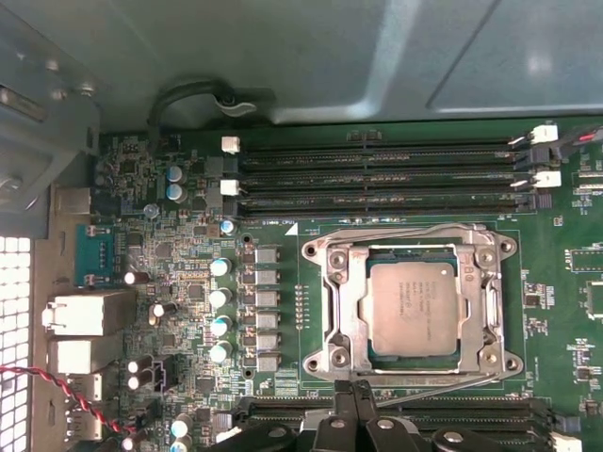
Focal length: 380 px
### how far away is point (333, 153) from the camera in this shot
7.3 inches

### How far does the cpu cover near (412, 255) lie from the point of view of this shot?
7.0 inches

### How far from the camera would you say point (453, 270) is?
6.8 inches

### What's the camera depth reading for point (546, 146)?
6.3 inches

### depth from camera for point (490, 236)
6.9 inches

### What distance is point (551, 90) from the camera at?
6.1 inches

